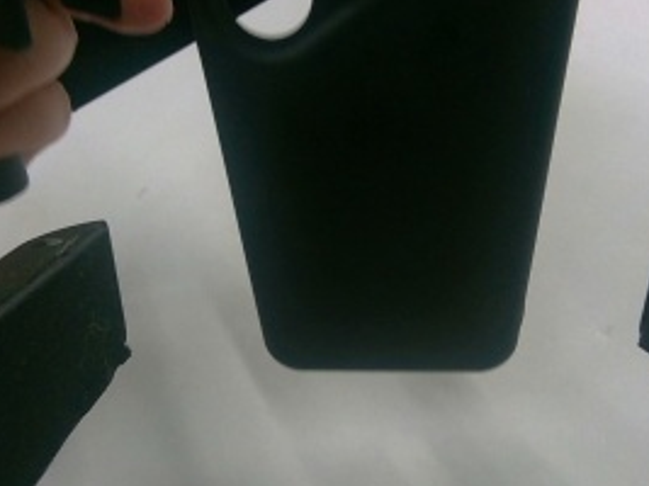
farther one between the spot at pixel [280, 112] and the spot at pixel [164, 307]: spot at pixel [164, 307]
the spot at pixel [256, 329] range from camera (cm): 24.8
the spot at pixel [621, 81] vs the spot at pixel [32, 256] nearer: spot at pixel [32, 256]
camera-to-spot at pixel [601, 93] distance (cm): 28.0
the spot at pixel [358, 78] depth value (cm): 10.8
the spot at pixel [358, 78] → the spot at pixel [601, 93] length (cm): 22.8
